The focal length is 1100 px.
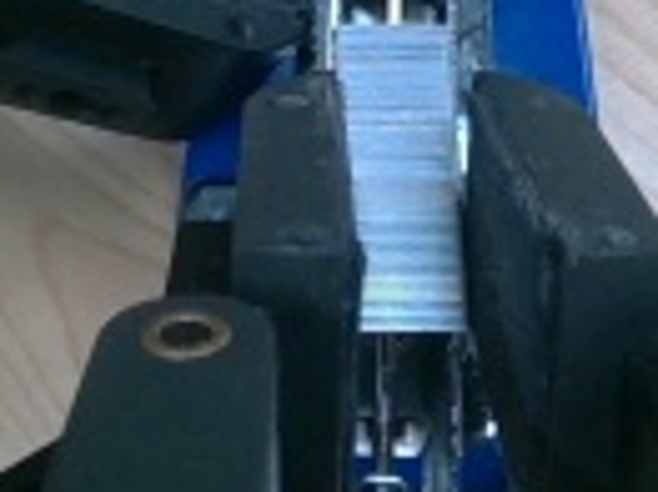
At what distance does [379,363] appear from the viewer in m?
0.099

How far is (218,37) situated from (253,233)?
0.172ft

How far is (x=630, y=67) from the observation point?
0.159 m

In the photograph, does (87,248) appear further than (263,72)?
Yes

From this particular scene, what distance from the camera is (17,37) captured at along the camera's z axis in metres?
0.119

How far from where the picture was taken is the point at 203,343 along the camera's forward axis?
0.234ft

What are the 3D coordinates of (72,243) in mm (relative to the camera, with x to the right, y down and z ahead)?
(-36, -1, 156)

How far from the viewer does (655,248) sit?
74 mm

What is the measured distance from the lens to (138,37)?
122mm

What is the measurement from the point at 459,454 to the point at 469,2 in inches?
2.36

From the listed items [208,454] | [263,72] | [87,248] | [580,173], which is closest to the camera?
[208,454]

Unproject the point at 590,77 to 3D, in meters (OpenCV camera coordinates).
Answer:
(0.036, -0.023, 0.149)

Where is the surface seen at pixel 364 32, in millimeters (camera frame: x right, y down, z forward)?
(4, -22, 109)

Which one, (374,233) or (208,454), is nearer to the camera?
(208,454)

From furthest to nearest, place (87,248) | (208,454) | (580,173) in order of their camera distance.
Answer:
(87,248)
(580,173)
(208,454)

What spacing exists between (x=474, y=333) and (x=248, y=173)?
0.025m

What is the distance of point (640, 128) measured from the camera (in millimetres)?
157

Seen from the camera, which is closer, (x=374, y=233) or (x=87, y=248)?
(x=374, y=233)

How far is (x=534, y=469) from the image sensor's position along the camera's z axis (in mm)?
81

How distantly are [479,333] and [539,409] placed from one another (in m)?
0.016

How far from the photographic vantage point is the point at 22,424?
15.0 centimetres

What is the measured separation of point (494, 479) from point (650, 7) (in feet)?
0.279
